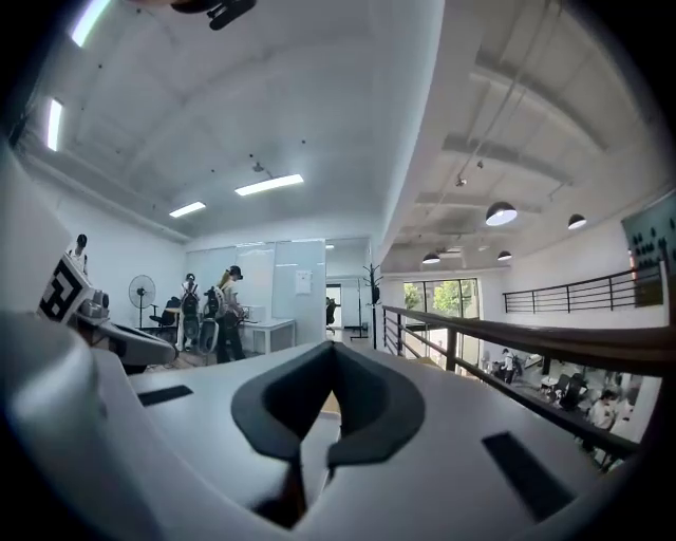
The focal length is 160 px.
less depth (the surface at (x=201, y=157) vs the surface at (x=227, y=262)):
surface at (x=201, y=157)
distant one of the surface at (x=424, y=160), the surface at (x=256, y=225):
surface at (x=256, y=225)
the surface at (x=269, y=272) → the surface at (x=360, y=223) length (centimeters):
227
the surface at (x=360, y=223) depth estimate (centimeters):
335
